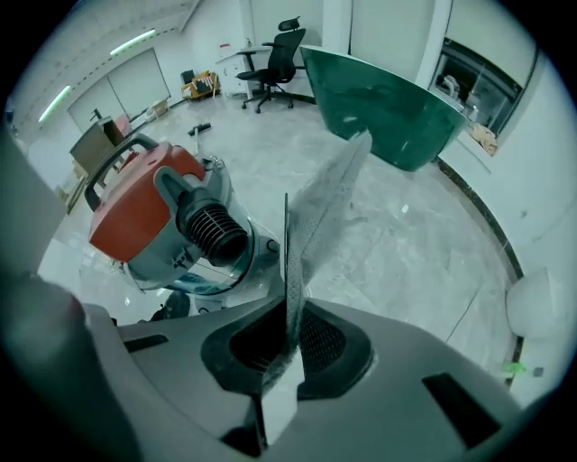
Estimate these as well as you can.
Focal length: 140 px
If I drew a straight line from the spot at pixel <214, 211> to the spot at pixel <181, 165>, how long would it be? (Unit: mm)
Around 98 mm, point to point.
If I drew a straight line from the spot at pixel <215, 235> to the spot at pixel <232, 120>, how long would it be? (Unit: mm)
Around 1719 mm, point to point.
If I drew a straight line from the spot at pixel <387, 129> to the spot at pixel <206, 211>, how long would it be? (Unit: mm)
Around 1010 mm, point to point.
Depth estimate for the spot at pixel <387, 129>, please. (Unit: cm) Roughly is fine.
I'd say 60 cm.
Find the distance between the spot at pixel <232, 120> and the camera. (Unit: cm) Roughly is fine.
The camera is 120 cm from the spot at pixel <232, 120>.
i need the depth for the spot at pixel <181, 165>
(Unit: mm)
About 148 mm.
